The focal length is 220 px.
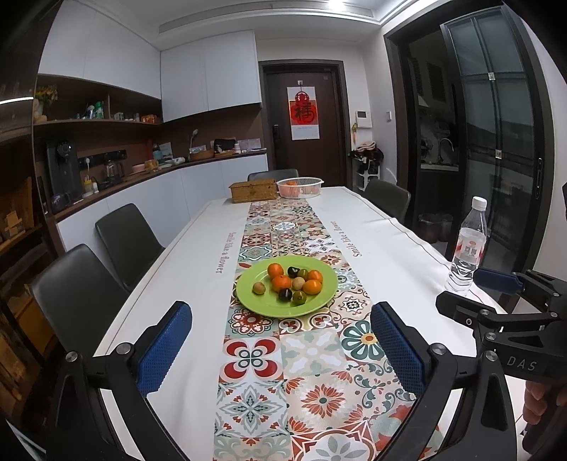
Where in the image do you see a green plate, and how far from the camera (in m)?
[315, 301], 0.405 m

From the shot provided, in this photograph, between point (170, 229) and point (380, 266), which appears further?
point (170, 229)

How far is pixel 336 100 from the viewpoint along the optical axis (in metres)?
2.172

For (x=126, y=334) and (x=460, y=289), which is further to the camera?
(x=126, y=334)

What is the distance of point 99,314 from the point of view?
587 mm

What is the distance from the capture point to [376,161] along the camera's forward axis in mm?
2062

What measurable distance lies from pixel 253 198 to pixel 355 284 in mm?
864

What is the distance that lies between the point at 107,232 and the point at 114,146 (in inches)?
43.85

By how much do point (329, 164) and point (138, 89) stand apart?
2251 millimetres

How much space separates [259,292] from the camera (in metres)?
0.452

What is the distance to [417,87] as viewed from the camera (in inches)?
64.67

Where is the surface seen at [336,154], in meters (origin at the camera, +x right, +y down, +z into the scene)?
(0.680, -1.063, 2.468)

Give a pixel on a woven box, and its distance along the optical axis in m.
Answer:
[252, 190], 1.180 m

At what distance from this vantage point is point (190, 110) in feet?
5.632

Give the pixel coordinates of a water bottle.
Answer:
(465, 244)

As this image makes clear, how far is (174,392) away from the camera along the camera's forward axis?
0.812ft

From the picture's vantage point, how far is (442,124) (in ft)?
6.673

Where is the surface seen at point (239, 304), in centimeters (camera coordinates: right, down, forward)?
(-8.9, 13.4, 44.5)

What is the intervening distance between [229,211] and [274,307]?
0.764m

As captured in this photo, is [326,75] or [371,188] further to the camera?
[326,75]
